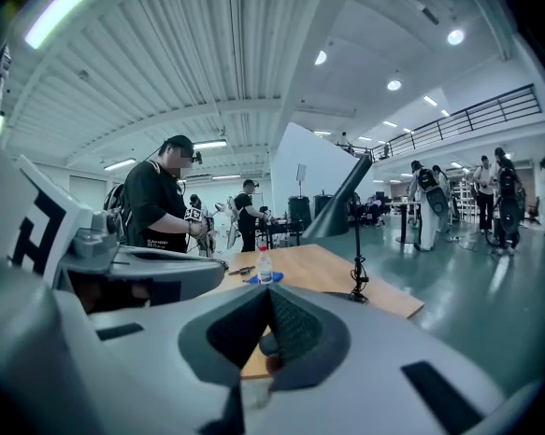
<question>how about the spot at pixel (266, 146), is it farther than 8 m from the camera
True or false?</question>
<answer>False.</answer>
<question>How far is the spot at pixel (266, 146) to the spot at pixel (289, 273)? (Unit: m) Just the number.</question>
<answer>3.78</answer>
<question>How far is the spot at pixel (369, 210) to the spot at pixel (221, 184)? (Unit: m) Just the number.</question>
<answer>5.15</answer>
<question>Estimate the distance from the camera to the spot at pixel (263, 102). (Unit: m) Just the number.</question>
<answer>1.91</answer>
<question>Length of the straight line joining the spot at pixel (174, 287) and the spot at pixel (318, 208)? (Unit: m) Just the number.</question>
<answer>4.19</answer>
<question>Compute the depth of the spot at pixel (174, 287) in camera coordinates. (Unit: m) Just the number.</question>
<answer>0.08</answer>
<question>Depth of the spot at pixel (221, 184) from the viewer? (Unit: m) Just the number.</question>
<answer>4.79</answer>
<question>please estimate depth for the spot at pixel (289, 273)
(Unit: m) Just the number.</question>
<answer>0.78</answer>
